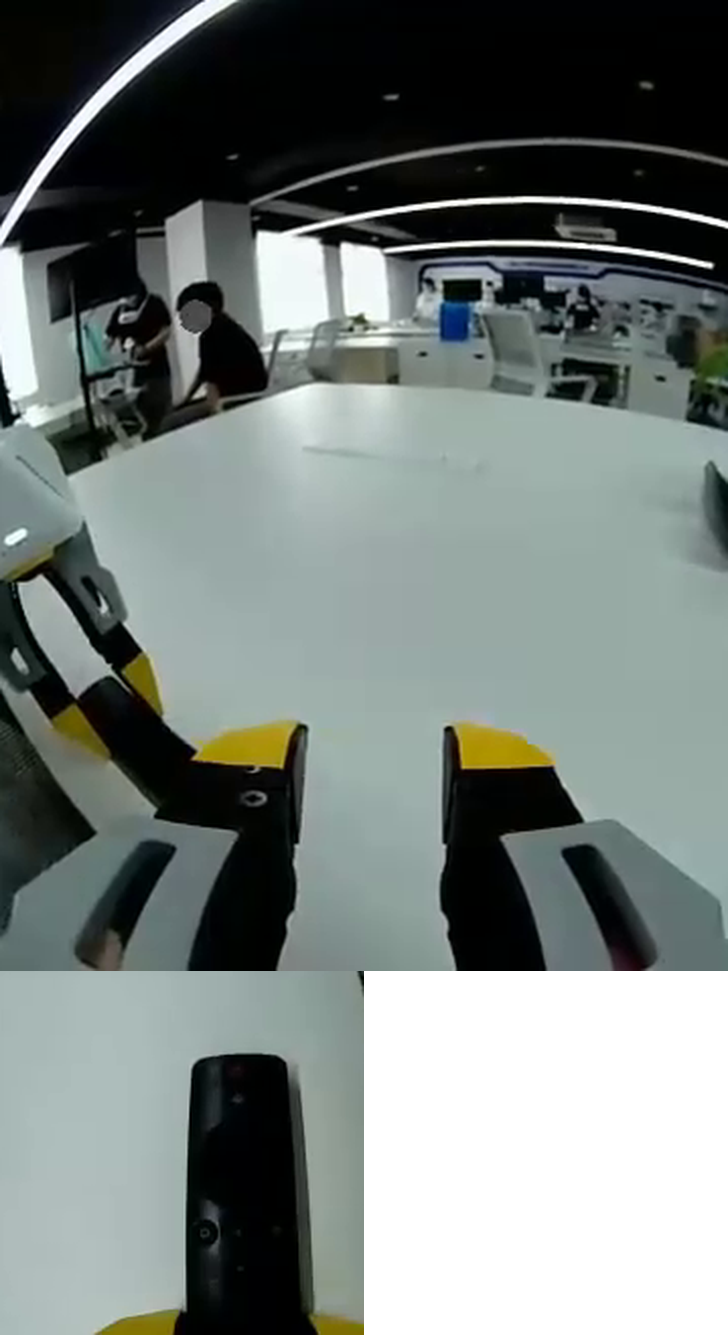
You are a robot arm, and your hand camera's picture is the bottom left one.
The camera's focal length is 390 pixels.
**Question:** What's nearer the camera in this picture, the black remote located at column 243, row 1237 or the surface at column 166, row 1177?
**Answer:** the black remote located at column 243, row 1237

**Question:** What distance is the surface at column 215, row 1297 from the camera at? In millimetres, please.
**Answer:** 107 millimetres

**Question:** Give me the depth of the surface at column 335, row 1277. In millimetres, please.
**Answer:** 125 millimetres

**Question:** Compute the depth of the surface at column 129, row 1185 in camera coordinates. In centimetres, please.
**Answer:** 15.2 centimetres

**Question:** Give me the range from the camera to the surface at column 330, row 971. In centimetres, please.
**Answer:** 16.5 centimetres

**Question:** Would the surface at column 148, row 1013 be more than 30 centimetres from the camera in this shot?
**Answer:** no

